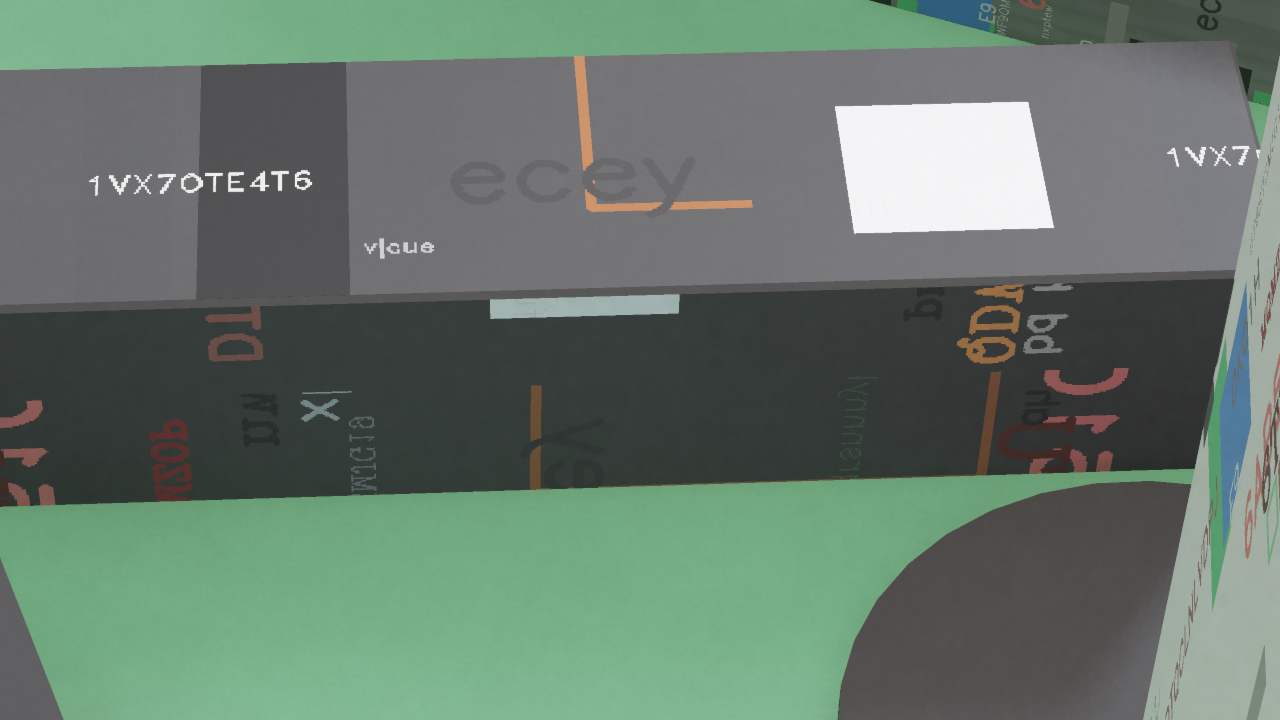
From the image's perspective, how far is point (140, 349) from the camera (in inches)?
18.91

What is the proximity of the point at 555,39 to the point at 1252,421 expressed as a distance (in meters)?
0.283

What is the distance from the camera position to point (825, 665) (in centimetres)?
48.7

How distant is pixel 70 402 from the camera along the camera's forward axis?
0.487 m

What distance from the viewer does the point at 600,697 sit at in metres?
0.482

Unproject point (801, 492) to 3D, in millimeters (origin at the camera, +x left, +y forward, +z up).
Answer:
(-22, 508, -18)

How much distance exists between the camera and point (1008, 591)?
0.491 m

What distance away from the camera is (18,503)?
0.501 m

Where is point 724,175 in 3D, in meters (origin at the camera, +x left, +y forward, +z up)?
(-0.011, 0.494, 0.025)

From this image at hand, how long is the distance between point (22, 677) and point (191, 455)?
0.051 m

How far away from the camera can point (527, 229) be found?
48.6 cm

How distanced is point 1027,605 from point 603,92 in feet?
0.298

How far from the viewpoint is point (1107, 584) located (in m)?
0.493

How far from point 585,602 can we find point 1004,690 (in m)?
0.057

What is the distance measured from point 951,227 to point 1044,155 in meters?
0.020

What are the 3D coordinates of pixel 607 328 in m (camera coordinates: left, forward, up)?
(0.004, 0.483, 0.004)

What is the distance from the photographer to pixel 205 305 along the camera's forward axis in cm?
47.6

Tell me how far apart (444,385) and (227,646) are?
0.045 metres
